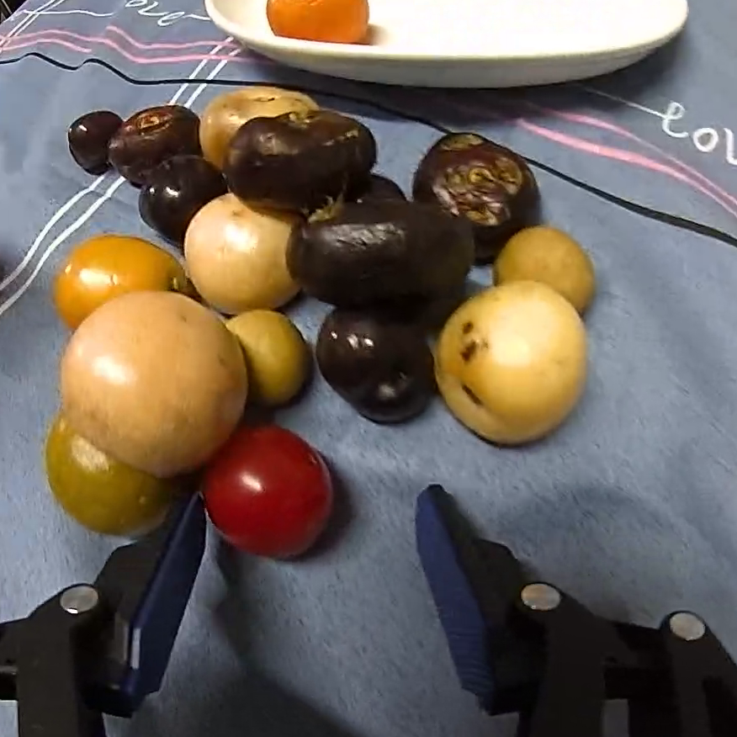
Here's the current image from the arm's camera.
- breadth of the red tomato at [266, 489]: 3.0 cm.
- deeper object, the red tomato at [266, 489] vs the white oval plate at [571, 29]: The white oval plate.
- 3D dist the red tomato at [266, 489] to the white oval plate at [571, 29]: 25.0 cm.
